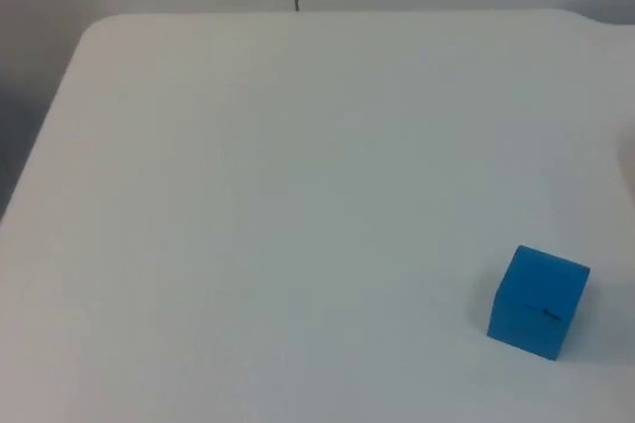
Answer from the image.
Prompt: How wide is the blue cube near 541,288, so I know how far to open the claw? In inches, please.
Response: Roughly 2 in.

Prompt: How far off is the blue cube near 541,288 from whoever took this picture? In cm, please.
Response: Roughly 46 cm.

